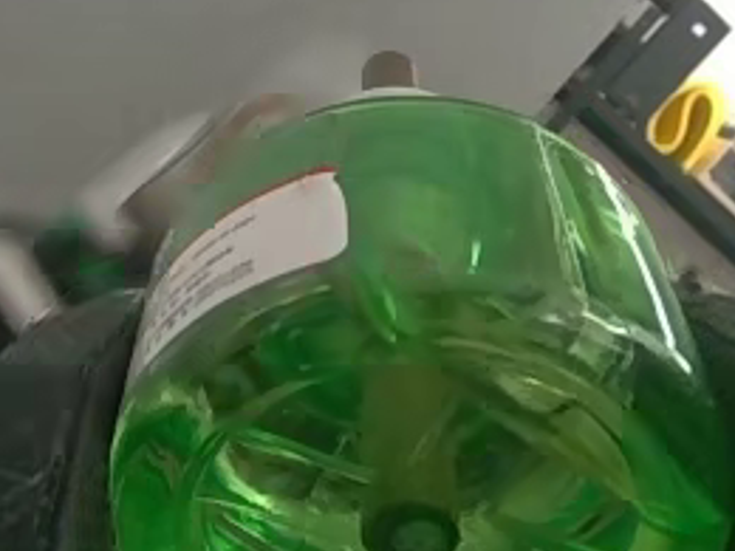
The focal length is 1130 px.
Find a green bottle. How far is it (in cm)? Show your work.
Pixel: (422, 467)
Opposite edges: (114, 509), (683, 320)
Size in pixels = √((683 - 114)² + (509 - 320)²) = 600 px
Actual size ≈ 4.1 cm
Depth = focal length × actual size / size in pixels = 1130 × 4.1 / 600 = 7.7 cm
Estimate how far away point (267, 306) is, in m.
0.072
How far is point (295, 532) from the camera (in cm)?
8.1
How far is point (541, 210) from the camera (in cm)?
8.1
